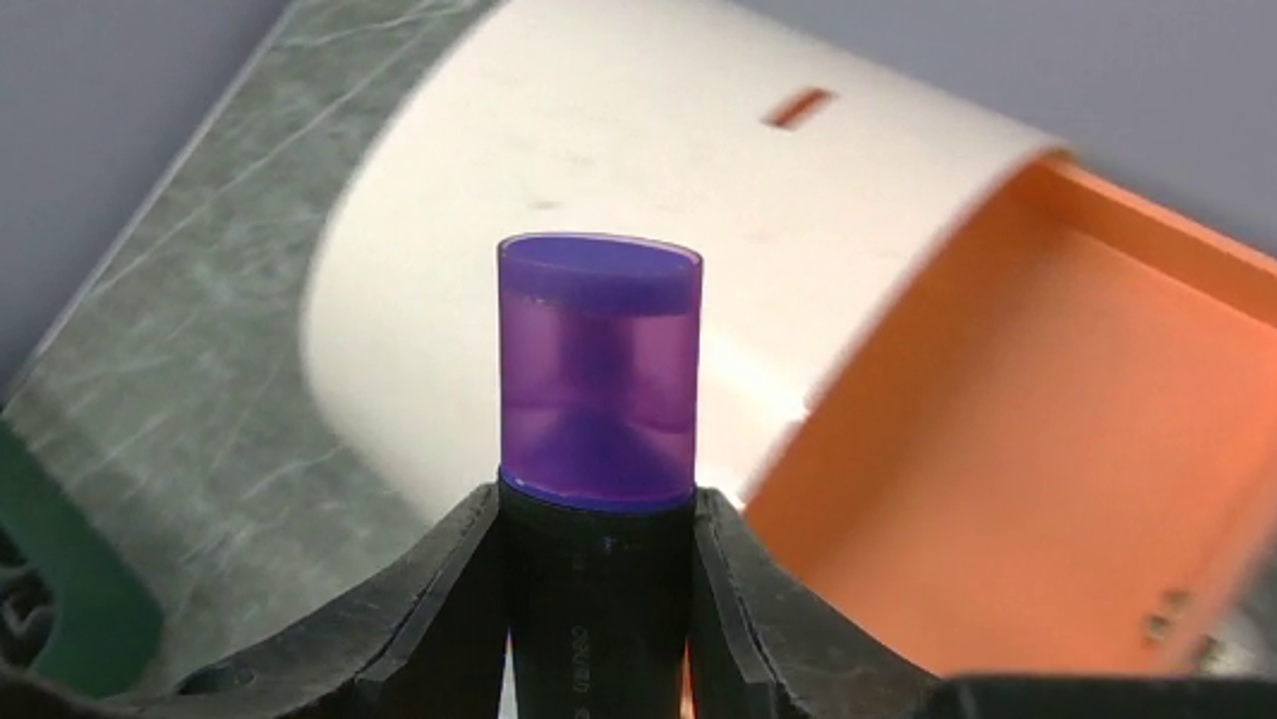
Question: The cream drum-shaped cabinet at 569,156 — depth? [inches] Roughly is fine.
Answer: about 11 in

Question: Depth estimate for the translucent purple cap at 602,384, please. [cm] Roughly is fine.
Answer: about 12 cm

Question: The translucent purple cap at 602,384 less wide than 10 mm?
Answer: no

